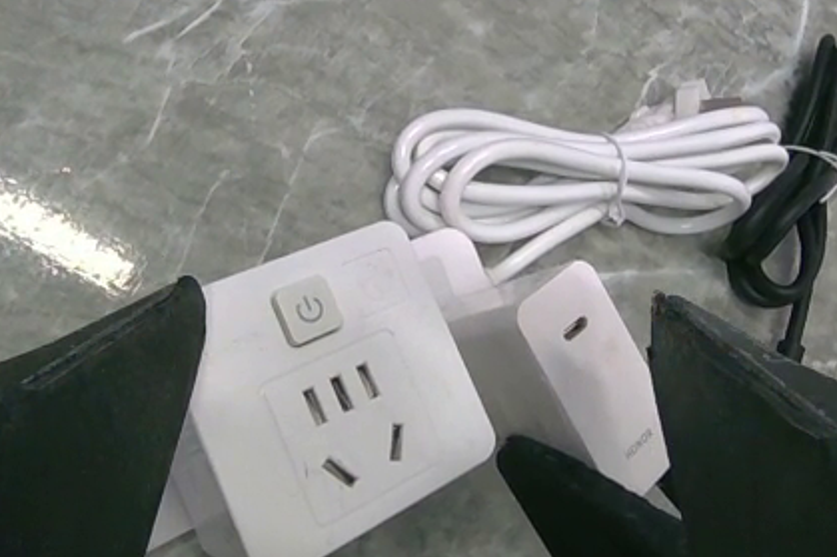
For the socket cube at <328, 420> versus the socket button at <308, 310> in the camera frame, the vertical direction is down.
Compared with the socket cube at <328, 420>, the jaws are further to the right in the image.
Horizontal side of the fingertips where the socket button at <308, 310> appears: left
